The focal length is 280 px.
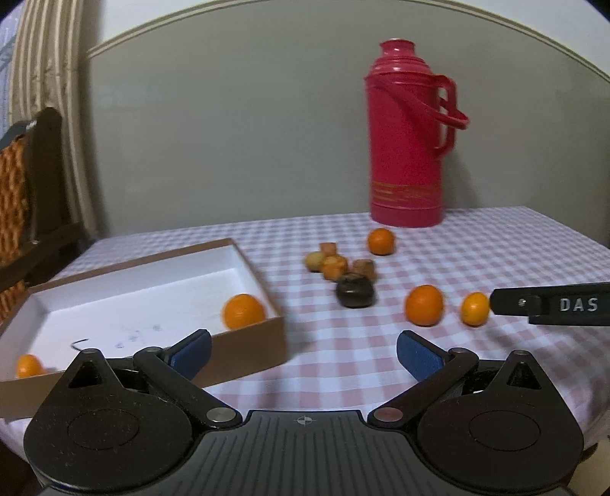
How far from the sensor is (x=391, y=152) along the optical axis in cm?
46.7

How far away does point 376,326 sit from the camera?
25.6 centimetres

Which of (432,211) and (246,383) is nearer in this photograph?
(246,383)

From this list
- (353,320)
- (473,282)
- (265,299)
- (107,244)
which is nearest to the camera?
(265,299)

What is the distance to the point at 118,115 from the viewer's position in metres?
0.542

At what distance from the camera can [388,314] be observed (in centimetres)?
27.0

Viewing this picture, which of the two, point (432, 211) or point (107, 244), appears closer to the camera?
point (432, 211)

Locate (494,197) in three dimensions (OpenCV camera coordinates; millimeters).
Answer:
(503, -171, 612)

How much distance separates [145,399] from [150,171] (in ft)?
2.267

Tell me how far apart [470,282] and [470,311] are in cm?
10.0

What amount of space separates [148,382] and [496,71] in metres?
0.865

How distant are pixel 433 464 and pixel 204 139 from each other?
2.208ft

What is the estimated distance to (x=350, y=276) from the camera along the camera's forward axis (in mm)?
288

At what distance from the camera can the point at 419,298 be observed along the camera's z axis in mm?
238

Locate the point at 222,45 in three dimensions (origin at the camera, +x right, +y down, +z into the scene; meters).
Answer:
(-0.182, -0.492, 0.489)

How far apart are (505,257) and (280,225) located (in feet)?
1.371

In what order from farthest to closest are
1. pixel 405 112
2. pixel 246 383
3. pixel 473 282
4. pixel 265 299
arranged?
pixel 405 112, pixel 473 282, pixel 265 299, pixel 246 383

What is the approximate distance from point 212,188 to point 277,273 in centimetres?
35.8

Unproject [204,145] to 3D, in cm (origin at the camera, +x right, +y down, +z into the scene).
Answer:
(-22.5, -26.5, 58.5)

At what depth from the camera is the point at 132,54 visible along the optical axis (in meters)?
0.479

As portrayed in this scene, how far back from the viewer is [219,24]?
465 millimetres

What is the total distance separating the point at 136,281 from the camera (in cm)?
33.8

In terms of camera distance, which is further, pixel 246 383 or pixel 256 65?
pixel 256 65
